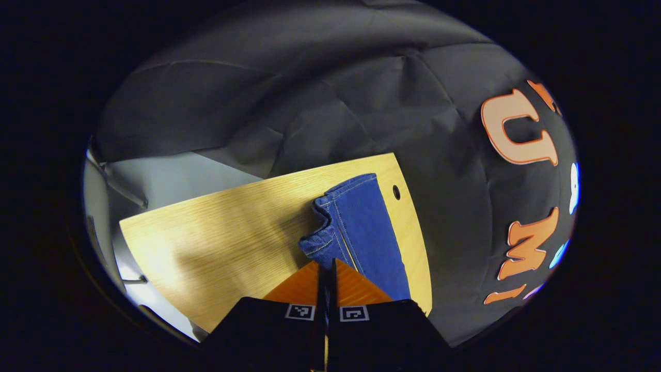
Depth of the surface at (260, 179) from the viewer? 43.3 inches
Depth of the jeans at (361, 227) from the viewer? 13.7 inches
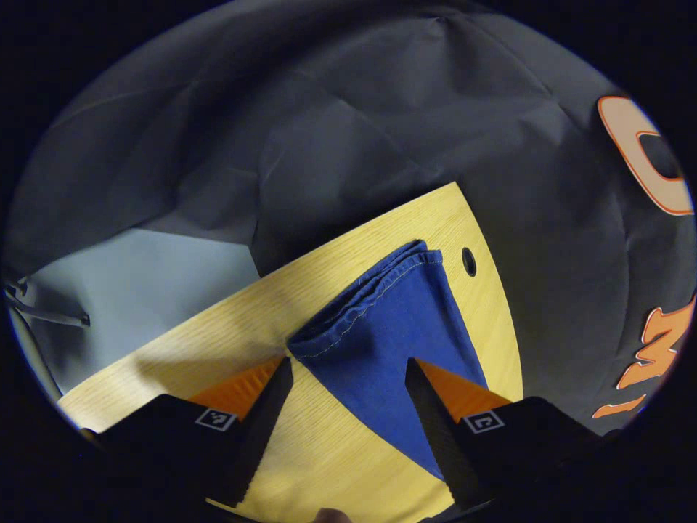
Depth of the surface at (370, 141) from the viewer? 17.7 inches
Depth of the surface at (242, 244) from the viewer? 36.3 inches
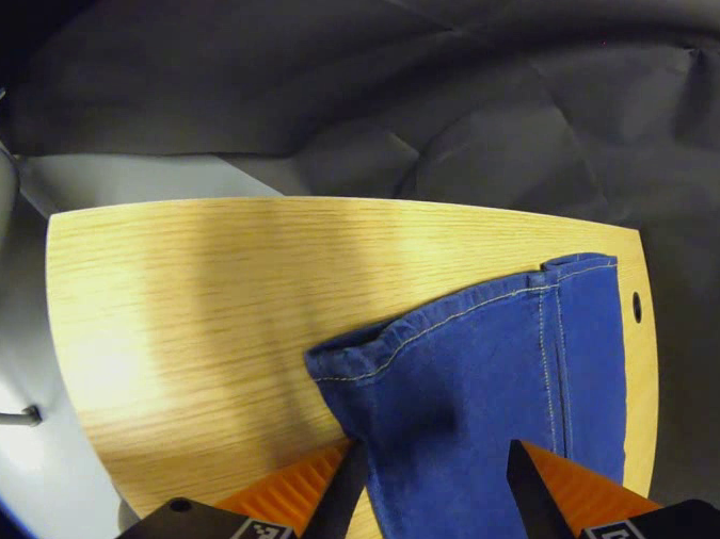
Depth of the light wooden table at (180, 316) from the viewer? 4.7 inches
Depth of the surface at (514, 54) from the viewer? 19.5 inches
